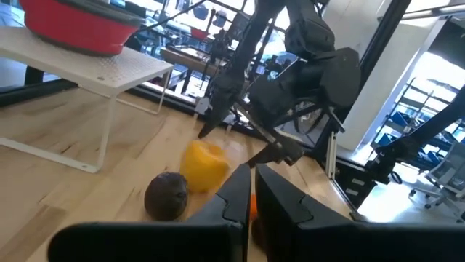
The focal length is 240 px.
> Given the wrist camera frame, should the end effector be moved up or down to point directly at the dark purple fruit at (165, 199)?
down
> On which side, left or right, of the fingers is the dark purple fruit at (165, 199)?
left
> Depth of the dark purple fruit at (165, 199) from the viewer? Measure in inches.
11
